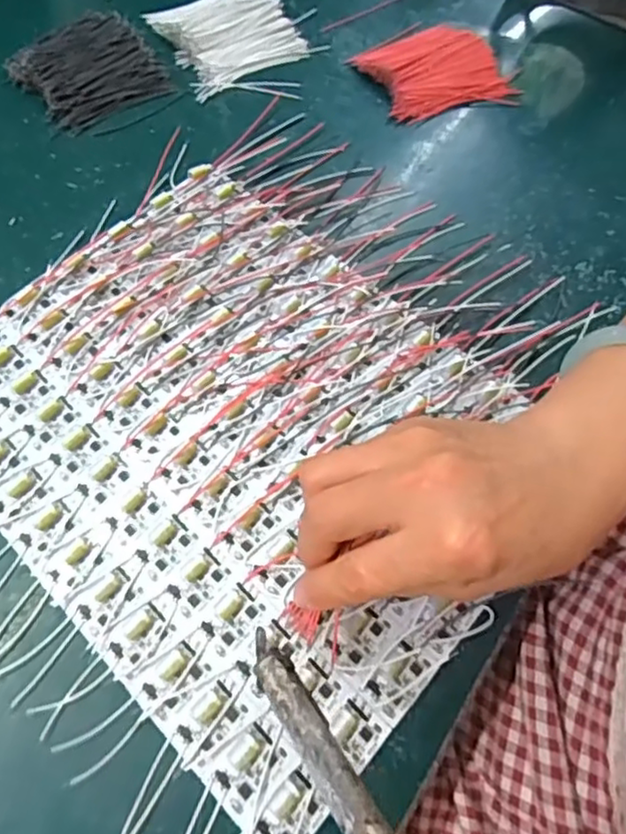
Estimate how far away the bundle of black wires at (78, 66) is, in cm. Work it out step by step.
Endpoints: (21, 88), (139, 31)
True size ≈ 9.5 cm
Size in pixels = √((139 - 21)² + (88 - 31)²) = 131 px
Focal length ≈ 640 px
Distance = focal length · true size / size in pixels = 640 · 9.5 / 131 = 46.4 cm
